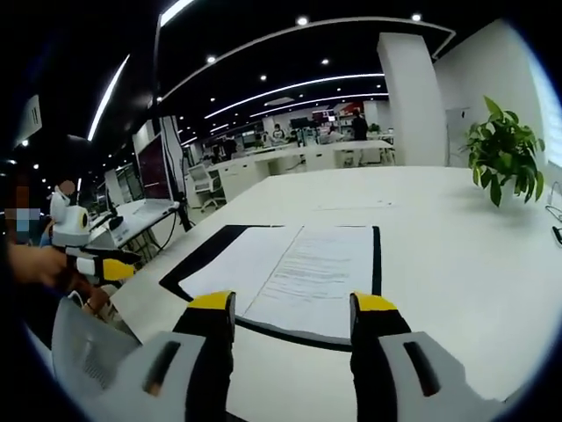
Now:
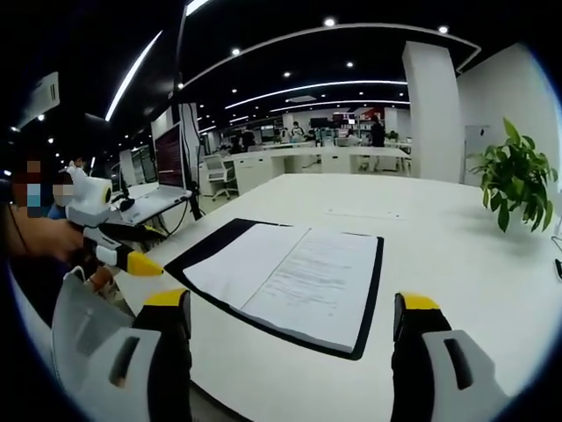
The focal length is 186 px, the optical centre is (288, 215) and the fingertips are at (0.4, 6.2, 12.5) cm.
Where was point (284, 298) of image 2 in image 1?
[286, 299]
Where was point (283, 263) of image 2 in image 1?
[280, 263]
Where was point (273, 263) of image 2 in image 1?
[270, 265]
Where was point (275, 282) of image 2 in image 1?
[274, 284]
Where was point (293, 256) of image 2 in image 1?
[290, 255]
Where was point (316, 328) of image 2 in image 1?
[323, 325]
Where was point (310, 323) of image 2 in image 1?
[316, 320]
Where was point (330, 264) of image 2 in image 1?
[329, 258]
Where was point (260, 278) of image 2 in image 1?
[258, 282]
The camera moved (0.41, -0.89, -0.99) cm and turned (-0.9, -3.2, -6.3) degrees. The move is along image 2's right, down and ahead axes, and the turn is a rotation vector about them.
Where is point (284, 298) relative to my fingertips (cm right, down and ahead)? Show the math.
Match in image 1: (286, 299)
Lens distortion: small
With the camera's turn undone = (286, 299) rotated by (0.9, 3.2, 6.3) degrees = (287, 295)
Disparity in x = 287 - 284 = 3 px, too small to triangulate
Estimated depth ~ 28.6 cm
Right of the camera ~ -0.7 cm
Down from the camera ~ 13.7 cm
Offset = (right, down, depth) - fingertips = (-0.7, 13.7, 28.6) - (0.4, 6.2, 12.5) = (-1.1, 7.5, 16.1) cm
Is that point where the fingertips would close? no
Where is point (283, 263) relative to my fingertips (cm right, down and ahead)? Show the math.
Match in image 1: (280, 263)
Lens distortion: small
With the camera's turn undone = (280, 263) rotated by (0.9, 3.2, 6.3) degrees = (285, 259)
Disparity in y = 259 - 263 = -4 px, too small to triangulate
Estimated depth ~ 37.6 cm
Right of the camera ~ -1.0 cm
Down from the camera ~ 9.9 cm
Offset = (right, down, depth) - fingertips = (-1.0, 9.9, 37.6) - (0.4, 6.2, 12.5) = (-1.4, 3.7, 25.1) cm
Is that point where the fingertips would close? no
